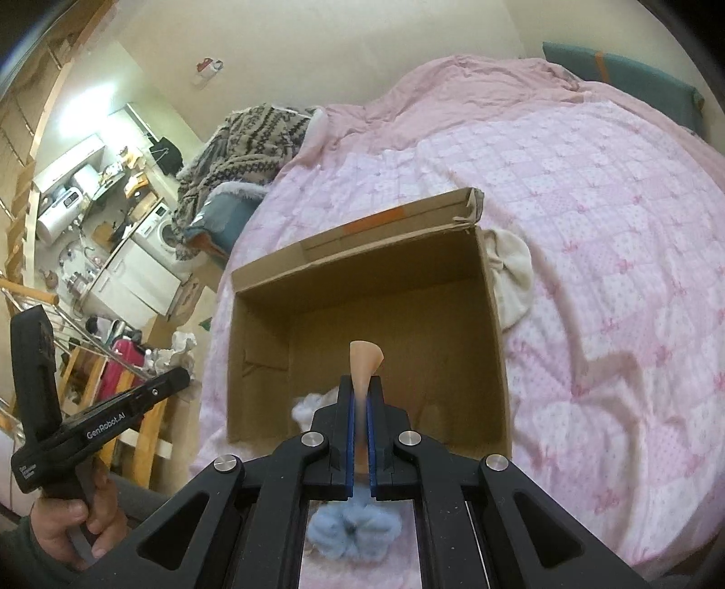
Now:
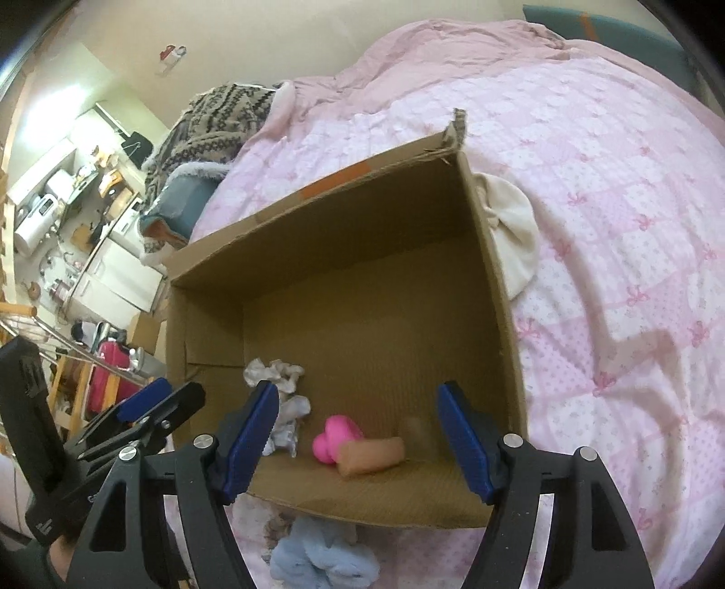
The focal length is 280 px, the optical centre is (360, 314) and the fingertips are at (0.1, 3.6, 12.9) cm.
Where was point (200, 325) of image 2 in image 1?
[256, 331]
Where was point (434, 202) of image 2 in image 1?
[457, 256]
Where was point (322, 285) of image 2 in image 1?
[362, 308]
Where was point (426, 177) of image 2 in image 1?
[450, 240]
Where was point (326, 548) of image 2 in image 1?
[362, 507]
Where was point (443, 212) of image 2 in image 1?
[462, 262]
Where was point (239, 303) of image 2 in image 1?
[287, 316]
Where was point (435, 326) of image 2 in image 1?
[450, 345]
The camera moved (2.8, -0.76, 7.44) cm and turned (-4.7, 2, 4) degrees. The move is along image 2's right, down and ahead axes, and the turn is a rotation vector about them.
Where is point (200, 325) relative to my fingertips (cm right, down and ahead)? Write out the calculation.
In image 1: (256, 331)
Lens distortion: too large to triangulate
Depth: about 26.7 cm
Right of the camera: about -17.3 cm
Down from the camera: about 1.2 cm
Offset = (right, down, depth) - fingertips = (-17.3, 1.2, 26.7) - (0.1, 3.6, 12.9) = (-17.4, -2.4, 13.8) cm
If I closed now, would that point be between the fingertips? no
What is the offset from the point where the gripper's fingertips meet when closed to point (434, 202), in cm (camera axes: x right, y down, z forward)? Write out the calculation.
In image 1: (457, 256)
Lens distortion: too large to triangulate
Depth: about 16.7 cm
Right of the camera: about 4.8 cm
Down from the camera: about -7.2 cm
Offset = (right, down, depth) - fingertips = (4.8, -7.2, 16.7) - (0.1, 3.6, 12.9) = (4.7, -10.8, 3.8) cm
If I closed now, would that point be between the fingertips? no
